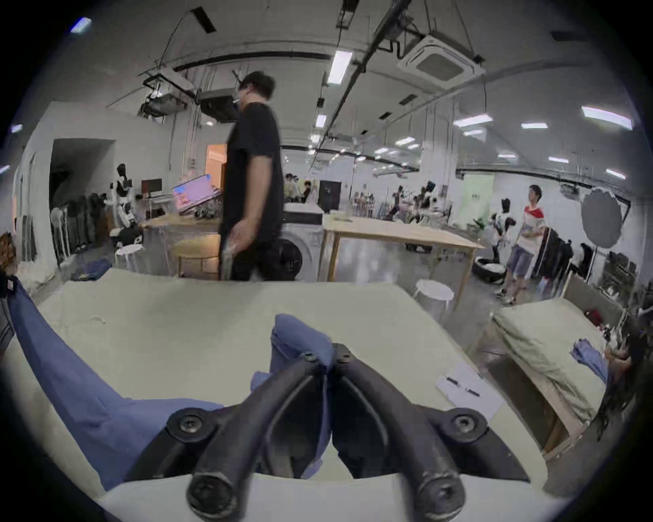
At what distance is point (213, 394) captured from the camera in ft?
1.099

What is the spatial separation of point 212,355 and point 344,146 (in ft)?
28.637

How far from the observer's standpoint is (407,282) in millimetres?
2552

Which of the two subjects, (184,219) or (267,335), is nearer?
(267,335)

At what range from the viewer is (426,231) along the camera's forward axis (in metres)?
1.869

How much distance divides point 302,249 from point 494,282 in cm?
357.8

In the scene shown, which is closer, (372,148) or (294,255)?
(294,255)

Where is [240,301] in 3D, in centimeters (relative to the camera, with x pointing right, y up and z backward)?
(-34.7, -16.2, -71.9)

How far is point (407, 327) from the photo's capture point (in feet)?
2.205

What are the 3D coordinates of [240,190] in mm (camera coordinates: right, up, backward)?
(-377, 311, -764)

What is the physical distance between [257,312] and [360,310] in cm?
40.0

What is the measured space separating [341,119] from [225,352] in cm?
920.7

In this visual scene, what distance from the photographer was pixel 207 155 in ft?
16.299

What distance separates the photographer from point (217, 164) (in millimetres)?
5303

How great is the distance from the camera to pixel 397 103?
582.3 centimetres

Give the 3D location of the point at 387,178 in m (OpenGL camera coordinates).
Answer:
(2.509, 3.424, -7.283)

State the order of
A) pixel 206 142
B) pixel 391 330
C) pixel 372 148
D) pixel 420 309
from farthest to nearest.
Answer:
pixel 372 148, pixel 206 142, pixel 420 309, pixel 391 330

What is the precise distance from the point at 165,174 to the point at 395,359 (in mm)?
6893

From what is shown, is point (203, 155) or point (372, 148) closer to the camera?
point (203, 155)

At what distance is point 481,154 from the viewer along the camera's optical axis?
18.951ft

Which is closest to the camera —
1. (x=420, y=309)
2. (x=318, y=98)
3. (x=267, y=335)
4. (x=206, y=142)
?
(x=267, y=335)

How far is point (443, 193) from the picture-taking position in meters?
5.416

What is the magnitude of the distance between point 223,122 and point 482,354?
7.836 meters
